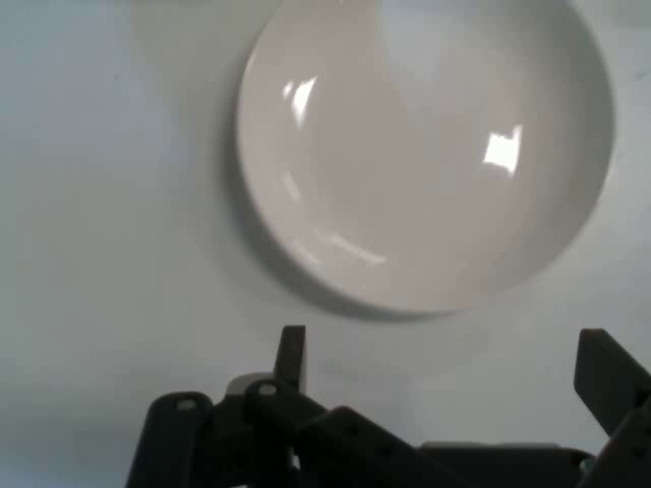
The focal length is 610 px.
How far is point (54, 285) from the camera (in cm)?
31.4
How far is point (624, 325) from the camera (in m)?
0.318
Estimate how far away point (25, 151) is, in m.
0.318
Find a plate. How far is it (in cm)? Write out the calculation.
Location: (427, 153)
Opposite edges: (226, 160), (609, 160)
Size in the image = 609 - 226 = 383 px
Actual size: about 18.7 cm
Distance from the camera = focal length * actual size / size in the image = 610 * 18.7 / 383 = 29.8 cm
